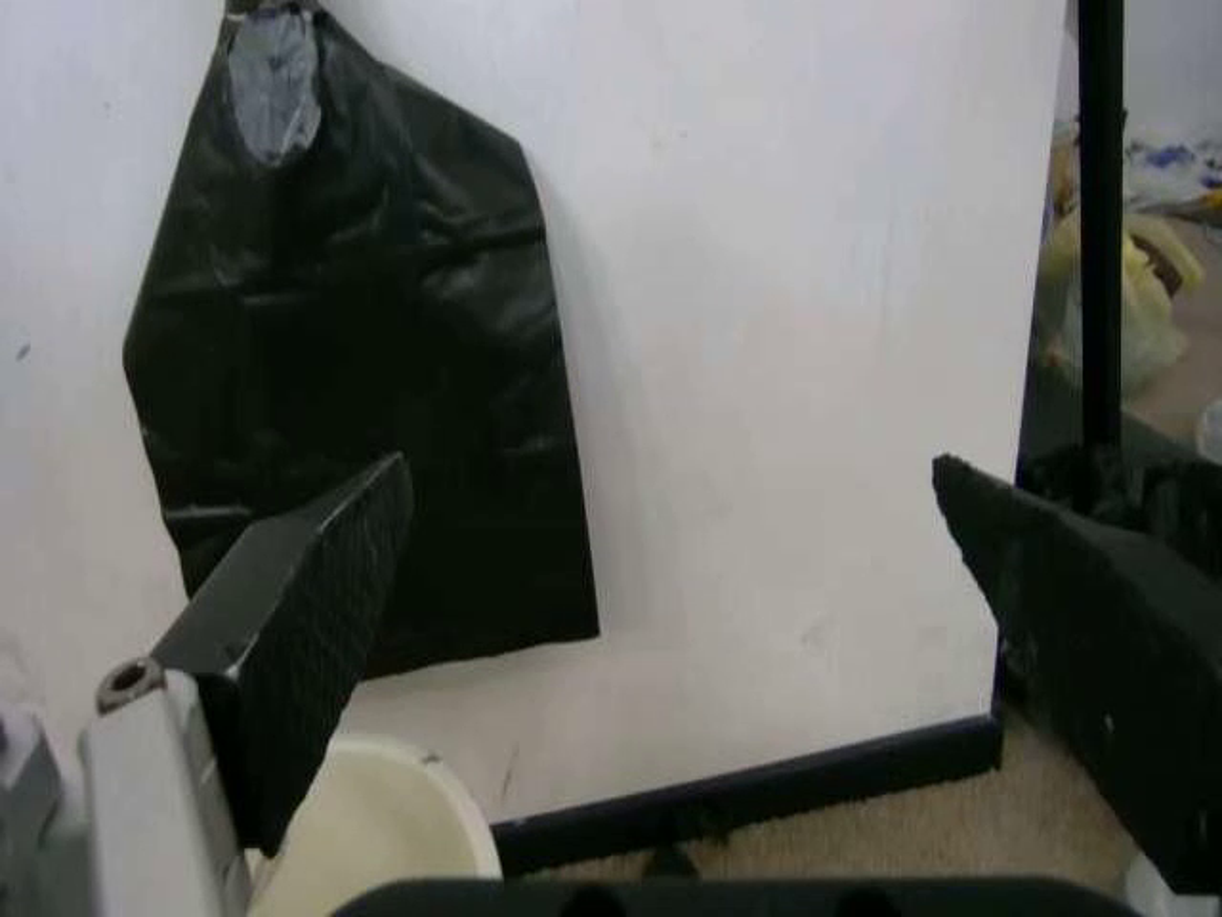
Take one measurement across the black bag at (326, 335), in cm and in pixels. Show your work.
Real size ≈ 29.1 cm
Edge pixels: (124, 365), (553, 303)
Size in pixels = √((553 − 124)² + (365 − 303)²) = 433 px
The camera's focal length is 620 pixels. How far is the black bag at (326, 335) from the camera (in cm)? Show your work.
Depth = focal length × real size / size in pixels = 620 × 29.1 / 433 = 41.7 cm
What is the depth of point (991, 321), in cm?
47.7
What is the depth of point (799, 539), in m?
0.522
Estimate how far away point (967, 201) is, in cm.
44.9
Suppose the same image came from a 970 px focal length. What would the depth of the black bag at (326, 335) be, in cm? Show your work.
Depth = focal length × real size / size in pixels = 970 × 29.1 / 433 = 65.2 cm
